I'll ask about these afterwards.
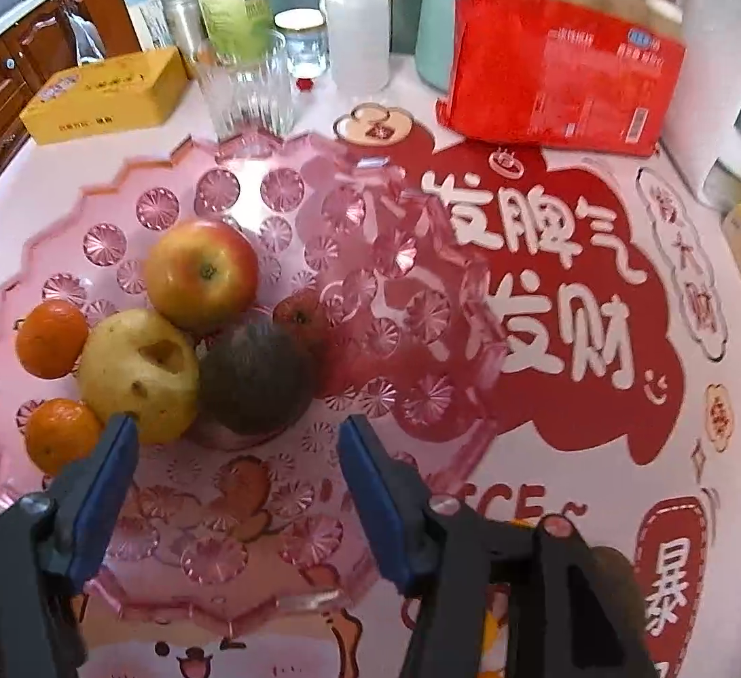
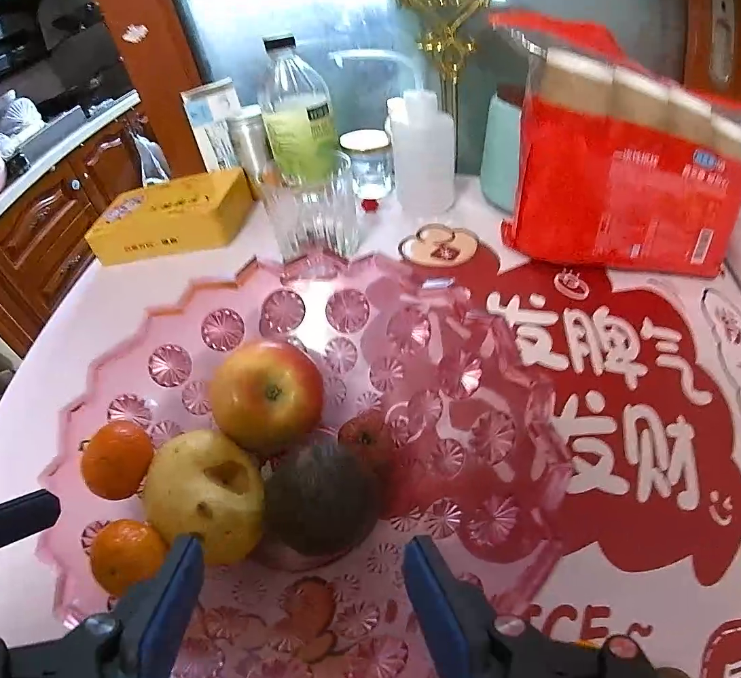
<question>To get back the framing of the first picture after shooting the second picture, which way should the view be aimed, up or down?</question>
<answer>Down</answer>
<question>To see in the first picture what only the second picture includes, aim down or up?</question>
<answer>Up</answer>
